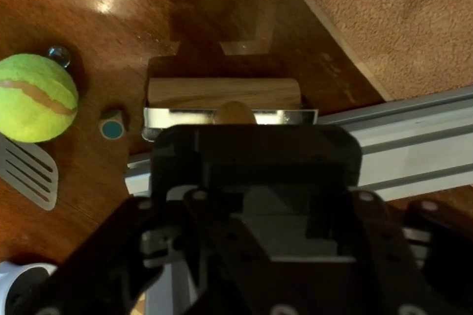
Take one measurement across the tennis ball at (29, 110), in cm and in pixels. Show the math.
Physical size ≈ 6.1 cm
Opposite edges: (29, 54), (29, 143)
Apparent size = 143 − 54 = 89 px
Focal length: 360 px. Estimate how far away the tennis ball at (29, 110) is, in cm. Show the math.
Distance from the camera = focal length × physical size / apparent size = 360 × 6.1 / 89 = 24.7 cm
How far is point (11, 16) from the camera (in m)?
0.265
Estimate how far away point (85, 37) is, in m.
0.276
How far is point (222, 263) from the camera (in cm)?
8.6
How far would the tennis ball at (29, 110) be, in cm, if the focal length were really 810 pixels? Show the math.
Distance from the camera = focal length × physical size / apparent size = 810 × 6.1 / 89 = 55.5 cm
